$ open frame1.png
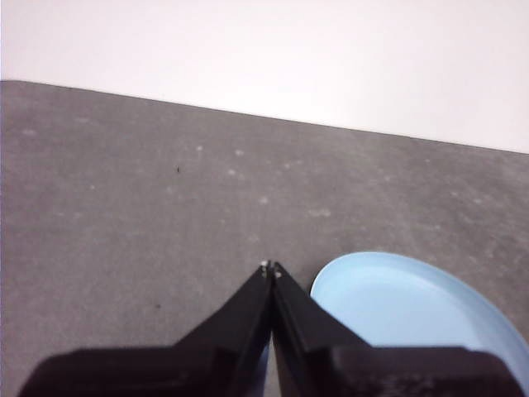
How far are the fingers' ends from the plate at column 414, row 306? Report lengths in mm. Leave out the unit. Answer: 298
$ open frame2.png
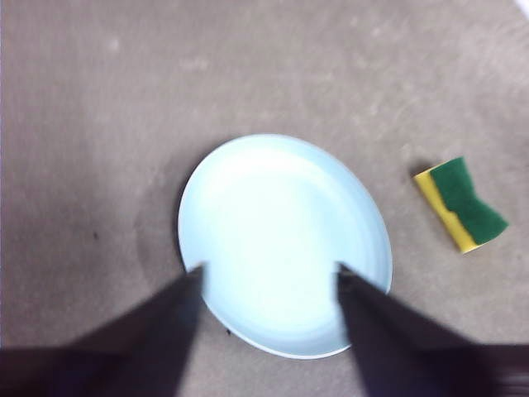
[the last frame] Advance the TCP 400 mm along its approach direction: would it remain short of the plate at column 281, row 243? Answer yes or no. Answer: No.
